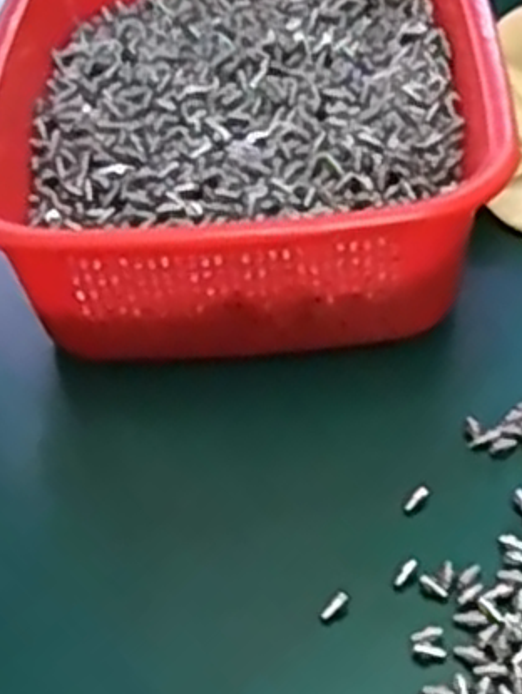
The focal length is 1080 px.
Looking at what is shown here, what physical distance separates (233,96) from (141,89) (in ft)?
0.129

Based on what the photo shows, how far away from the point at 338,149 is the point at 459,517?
165mm

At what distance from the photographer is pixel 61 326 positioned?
425 mm

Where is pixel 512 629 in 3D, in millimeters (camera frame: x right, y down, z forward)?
(76, 85, 314)

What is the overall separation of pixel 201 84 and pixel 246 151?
0.167 ft

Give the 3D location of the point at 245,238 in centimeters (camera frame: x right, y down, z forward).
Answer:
(-0.5, -3.5, 36.9)

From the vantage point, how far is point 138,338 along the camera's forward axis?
1.376 ft

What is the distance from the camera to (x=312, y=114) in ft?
1.531

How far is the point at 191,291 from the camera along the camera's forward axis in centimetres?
40.0

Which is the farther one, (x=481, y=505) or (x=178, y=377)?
(x=178, y=377)

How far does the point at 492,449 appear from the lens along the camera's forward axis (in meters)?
0.376

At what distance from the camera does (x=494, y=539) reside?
34.3 cm

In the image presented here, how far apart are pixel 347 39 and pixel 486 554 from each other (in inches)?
10.67

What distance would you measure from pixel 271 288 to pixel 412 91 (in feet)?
0.409

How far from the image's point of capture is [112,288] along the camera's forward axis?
398mm

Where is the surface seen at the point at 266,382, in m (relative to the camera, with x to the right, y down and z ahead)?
(0.002, 0.014, 0.422)

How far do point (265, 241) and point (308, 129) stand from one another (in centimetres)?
10.3

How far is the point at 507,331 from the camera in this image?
1.393 ft

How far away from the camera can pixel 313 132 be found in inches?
17.95
